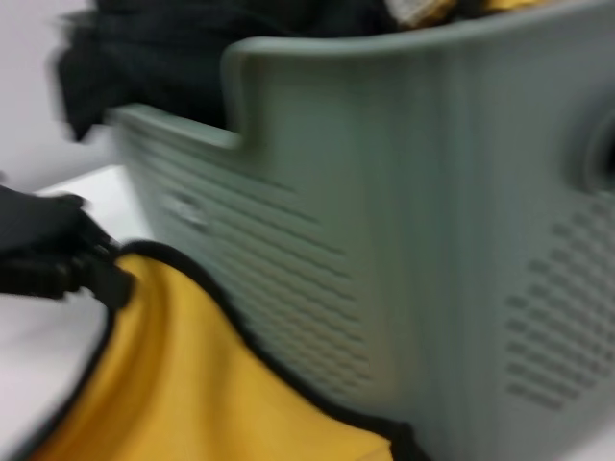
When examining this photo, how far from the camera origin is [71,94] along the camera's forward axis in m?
0.335

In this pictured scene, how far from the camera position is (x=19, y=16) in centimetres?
67.5

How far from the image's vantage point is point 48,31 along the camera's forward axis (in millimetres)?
698

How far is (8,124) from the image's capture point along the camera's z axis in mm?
705

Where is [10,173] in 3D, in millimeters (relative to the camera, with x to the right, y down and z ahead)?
(-375, -72, 724)

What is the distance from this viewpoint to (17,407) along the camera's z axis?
0.409 meters

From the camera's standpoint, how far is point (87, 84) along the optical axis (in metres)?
0.329

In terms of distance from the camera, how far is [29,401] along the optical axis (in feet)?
1.353

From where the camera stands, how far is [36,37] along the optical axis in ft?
2.271

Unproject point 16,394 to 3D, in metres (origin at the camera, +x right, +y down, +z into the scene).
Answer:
(-0.213, 0.117, 0.422)

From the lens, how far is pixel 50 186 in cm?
75.6
